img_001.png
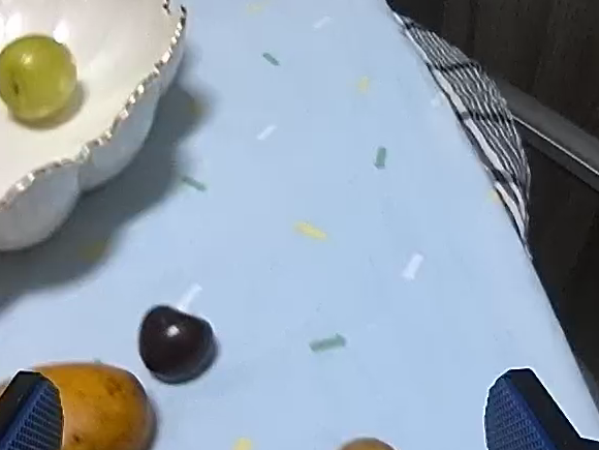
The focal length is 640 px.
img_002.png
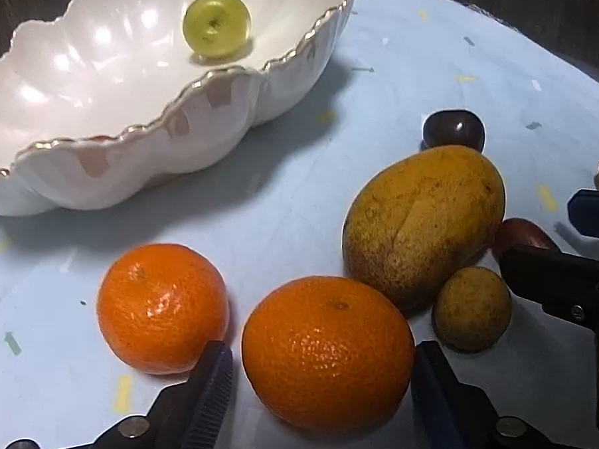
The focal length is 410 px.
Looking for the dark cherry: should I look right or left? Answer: right
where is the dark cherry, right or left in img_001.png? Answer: left
